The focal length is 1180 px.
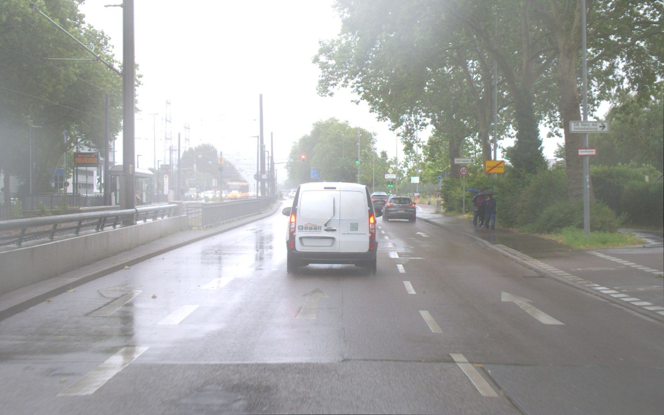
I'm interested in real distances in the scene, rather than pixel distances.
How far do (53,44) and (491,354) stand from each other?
207 ft

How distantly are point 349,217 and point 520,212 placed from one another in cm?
2772

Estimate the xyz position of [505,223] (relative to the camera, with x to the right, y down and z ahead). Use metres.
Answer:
(7.28, 0.85, 49.18)

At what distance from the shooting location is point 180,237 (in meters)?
34.8

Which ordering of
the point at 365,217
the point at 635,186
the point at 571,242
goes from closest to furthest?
the point at 365,217
the point at 571,242
the point at 635,186

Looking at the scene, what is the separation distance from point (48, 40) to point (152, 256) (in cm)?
4671

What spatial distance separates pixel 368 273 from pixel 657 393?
13.1 metres

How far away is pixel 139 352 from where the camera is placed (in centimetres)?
1107

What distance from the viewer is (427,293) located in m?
18.5

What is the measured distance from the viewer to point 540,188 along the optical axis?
43427 millimetres

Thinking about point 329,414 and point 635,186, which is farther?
point 635,186

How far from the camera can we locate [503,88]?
2391 inches

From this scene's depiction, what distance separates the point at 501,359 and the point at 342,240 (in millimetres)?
10803

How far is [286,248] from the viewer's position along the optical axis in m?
21.9

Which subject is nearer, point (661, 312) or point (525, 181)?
point (661, 312)

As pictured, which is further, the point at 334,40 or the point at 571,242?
the point at 334,40

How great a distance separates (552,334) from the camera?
44.0 feet

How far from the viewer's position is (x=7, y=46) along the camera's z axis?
226 feet

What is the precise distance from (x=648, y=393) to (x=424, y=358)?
2216mm

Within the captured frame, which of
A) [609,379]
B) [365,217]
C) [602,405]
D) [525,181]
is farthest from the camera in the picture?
[525,181]

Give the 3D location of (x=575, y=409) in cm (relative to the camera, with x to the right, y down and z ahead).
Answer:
(179, 149, 861)

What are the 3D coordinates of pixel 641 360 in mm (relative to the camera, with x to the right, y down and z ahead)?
(3006, 1510, 11418)

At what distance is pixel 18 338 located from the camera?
12.1 metres
